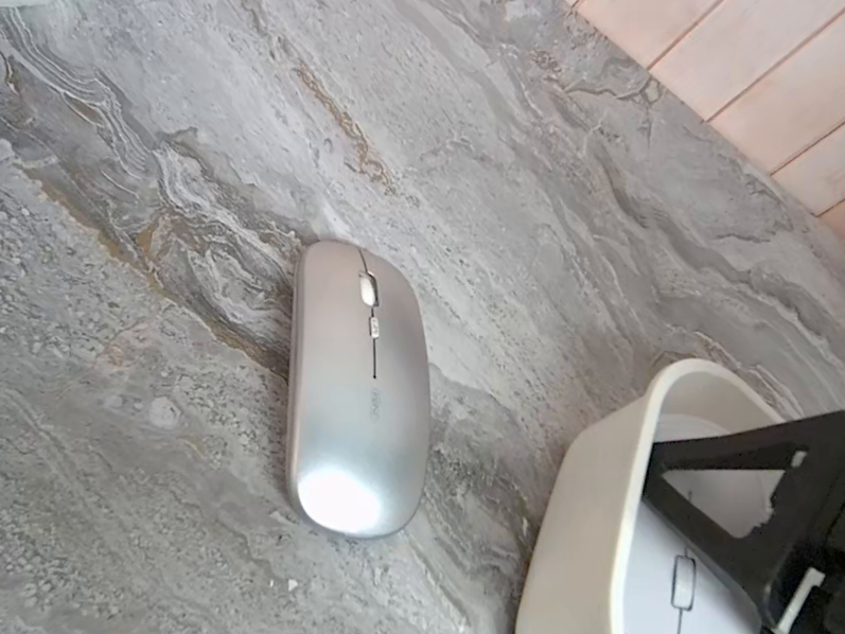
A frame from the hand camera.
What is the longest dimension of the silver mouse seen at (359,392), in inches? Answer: About 4.1 inches, I think.
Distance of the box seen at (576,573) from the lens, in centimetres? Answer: Around 24.8 centimetres.
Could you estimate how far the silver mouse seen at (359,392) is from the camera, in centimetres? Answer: Depth: 25.4 centimetres.
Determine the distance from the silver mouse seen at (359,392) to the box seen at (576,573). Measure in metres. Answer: Somewhere around 0.095 metres.
